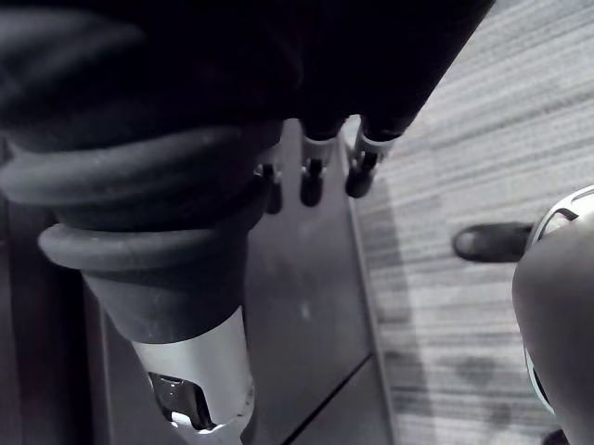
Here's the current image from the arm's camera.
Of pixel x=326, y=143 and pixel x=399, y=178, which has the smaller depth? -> pixel x=326, y=143
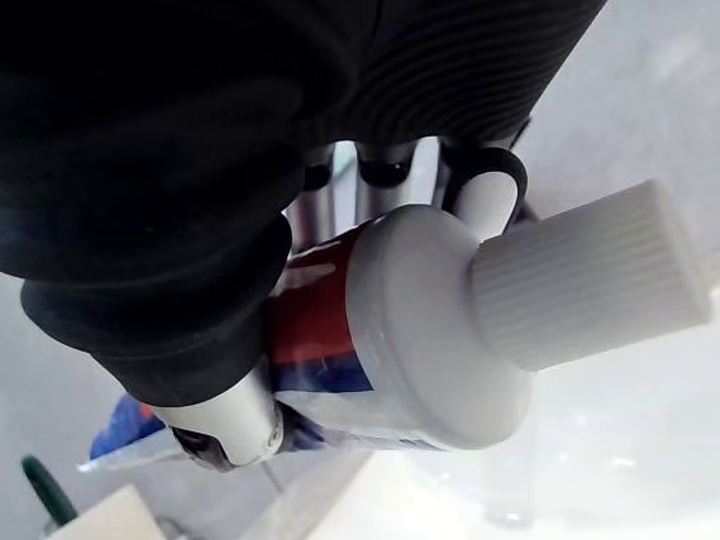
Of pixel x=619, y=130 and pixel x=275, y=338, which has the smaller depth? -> pixel x=275, y=338
